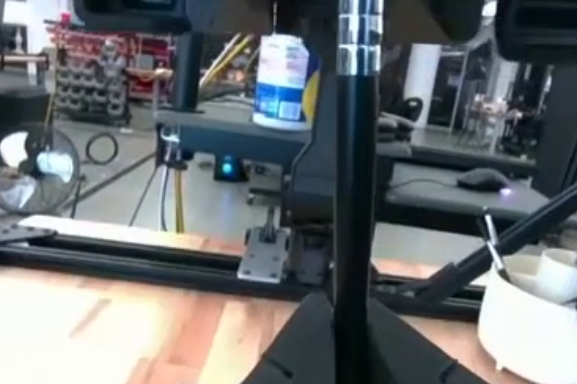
Of the cream round tub at (566, 329) and the thin dark makeup brush at (349, 132), the one with less distance to the fingertips is the thin dark makeup brush.
